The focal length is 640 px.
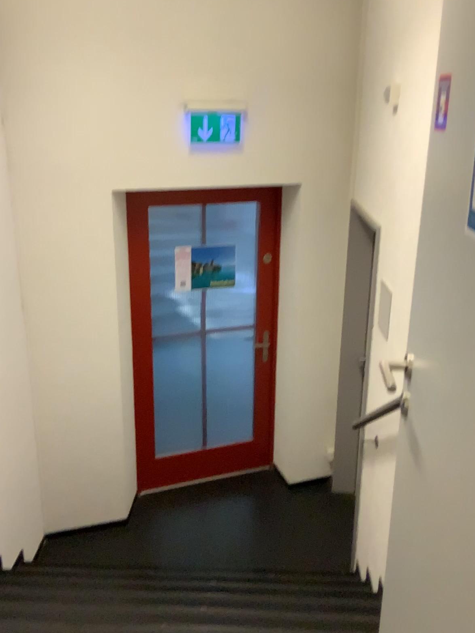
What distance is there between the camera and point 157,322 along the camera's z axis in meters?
4.20

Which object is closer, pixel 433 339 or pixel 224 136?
pixel 433 339

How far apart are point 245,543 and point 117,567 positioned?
0.78 metres

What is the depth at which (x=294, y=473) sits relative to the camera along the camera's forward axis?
4577 millimetres

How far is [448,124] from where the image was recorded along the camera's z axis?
3.44ft

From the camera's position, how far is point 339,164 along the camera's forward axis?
3895mm

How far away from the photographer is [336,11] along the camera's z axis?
363 centimetres

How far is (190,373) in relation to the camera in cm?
441

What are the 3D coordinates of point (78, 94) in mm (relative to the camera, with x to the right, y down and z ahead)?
(-818, -1143, 3265)

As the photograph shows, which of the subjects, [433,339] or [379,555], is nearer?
[433,339]

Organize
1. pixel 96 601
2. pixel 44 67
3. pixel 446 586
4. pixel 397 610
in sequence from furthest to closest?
pixel 44 67, pixel 96 601, pixel 397 610, pixel 446 586

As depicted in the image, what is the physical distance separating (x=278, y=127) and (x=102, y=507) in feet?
8.43

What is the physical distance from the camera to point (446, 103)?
106 cm

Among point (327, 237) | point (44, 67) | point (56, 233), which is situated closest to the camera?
point (44, 67)

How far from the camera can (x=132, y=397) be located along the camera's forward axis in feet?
13.7

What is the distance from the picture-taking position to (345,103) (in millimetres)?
3787

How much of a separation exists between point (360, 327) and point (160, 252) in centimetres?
147

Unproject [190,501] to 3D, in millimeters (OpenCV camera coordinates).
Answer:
(-318, 1256, 4354)

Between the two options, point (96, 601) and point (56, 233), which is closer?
point (96, 601)

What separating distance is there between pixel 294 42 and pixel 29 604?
308 cm

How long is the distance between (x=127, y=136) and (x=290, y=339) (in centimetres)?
174

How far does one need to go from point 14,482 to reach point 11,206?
145 cm

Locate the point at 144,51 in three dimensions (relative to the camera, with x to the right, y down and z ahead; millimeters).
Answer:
(-482, -1384, 3319)
